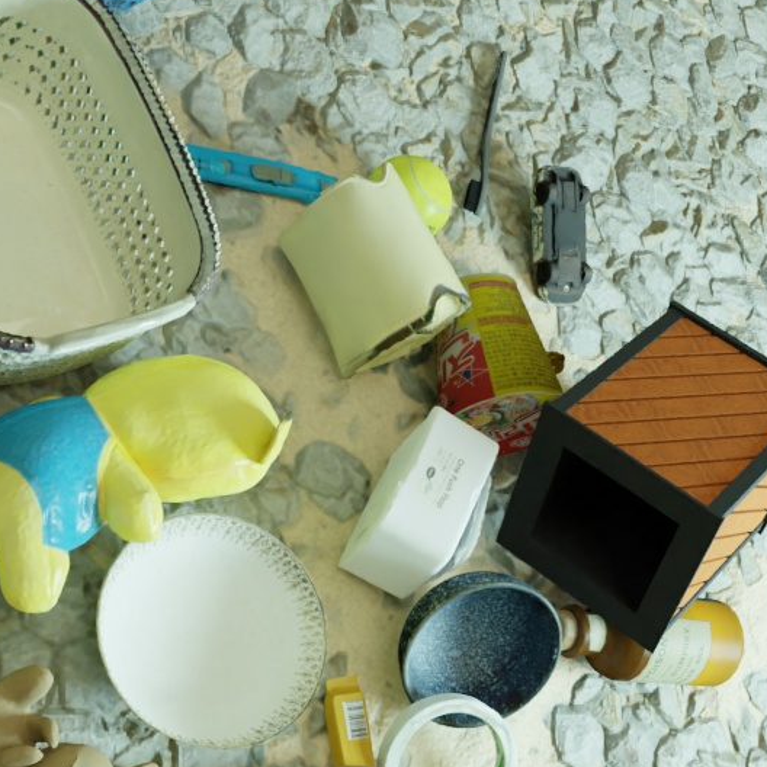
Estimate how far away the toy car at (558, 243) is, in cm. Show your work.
Edges: (561, 166), (561, 304)
Real size ~ 11.2 cm
Size in the image = 304 - 166 = 138 px
Focal length ~ 1330 px
Depth = focal length * real size / size in the image = 1330 * 11.2 / 138 = 107.9 cm
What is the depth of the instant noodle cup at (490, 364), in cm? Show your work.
Edges: (501, 274), (501, 454)
Real size ~ 13.2 cm
Size in the image = 454 - 274 = 180 px
Depth = focal length * real size / size in the image = 1330 * 13.2 / 180 = 97.5 cm
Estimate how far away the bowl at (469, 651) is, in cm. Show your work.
Edges: (398, 643), (561, 643)
Real size ~ 11.1 cm
Size in the image = 561 - 398 = 163 px
Depth = focal length * real size / size in the image = 1330 * 11.1 / 163 = 90.6 cm
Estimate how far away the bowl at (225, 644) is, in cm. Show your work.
Edges: (210, 513), (211, 749)
Real size ~ 14.4 cm
Size in the image = sqrt((211 - 210)**2 + (749 - 513)**2) = 236 px
Depth = focal length * real size / size in the image = 1330 * 14.4 / 236 = 81.2 cm
